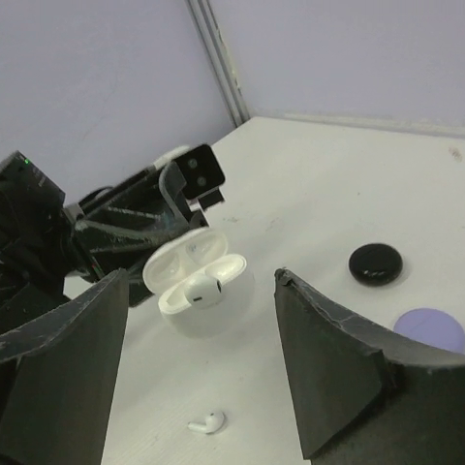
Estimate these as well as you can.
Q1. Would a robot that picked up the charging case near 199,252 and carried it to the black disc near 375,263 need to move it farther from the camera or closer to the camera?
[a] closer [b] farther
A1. [b]

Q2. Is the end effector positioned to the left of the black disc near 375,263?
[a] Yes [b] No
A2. [a]

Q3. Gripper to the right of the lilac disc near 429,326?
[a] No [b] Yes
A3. [a]

